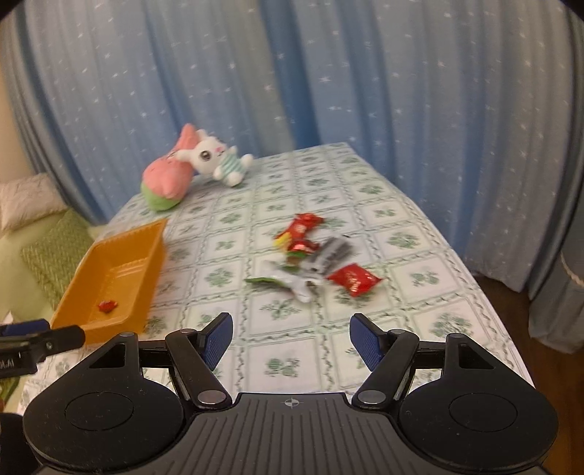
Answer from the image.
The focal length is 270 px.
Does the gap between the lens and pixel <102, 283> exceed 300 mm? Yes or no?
yes
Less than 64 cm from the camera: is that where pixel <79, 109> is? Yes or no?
no
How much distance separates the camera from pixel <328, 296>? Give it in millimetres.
359 mm
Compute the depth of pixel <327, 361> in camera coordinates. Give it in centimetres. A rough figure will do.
29 cm
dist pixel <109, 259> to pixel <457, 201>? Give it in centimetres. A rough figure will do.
110 cm
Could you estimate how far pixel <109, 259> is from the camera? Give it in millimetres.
520 mm
